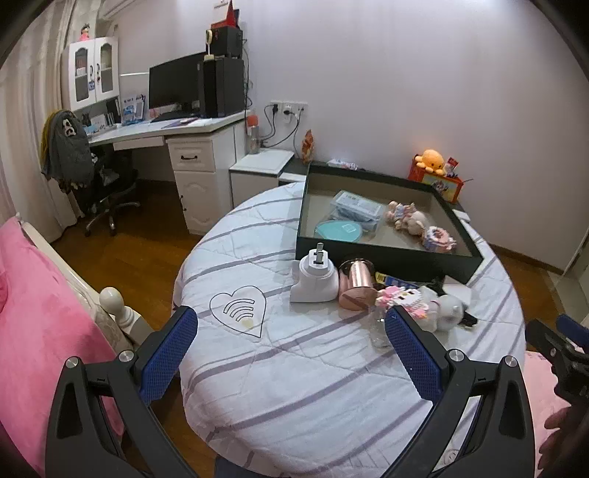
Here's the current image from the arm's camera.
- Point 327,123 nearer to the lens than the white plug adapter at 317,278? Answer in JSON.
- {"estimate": false}
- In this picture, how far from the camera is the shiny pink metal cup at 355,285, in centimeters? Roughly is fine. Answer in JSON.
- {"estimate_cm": 23}
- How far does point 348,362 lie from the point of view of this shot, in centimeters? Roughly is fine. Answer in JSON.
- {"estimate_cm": 20}
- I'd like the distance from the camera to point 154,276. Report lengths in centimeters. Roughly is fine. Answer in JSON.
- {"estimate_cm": 114}
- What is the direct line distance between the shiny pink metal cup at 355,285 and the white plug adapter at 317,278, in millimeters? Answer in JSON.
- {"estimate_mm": 42}
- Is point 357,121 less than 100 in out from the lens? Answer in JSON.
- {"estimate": true}
